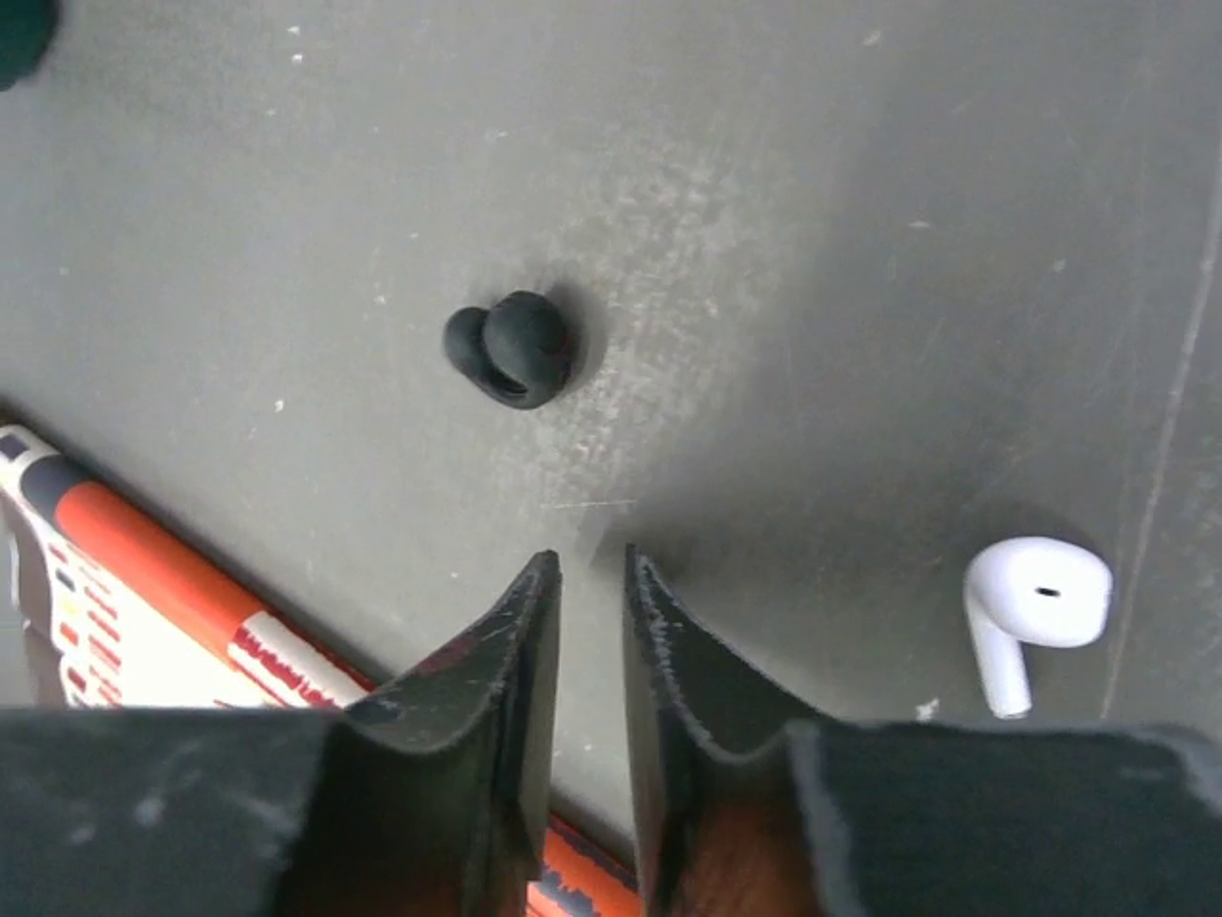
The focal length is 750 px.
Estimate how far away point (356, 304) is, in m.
0.171
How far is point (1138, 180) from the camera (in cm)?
9.3
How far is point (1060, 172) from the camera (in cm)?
9.7
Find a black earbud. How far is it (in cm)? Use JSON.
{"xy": [516, 348], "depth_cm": 13.6}
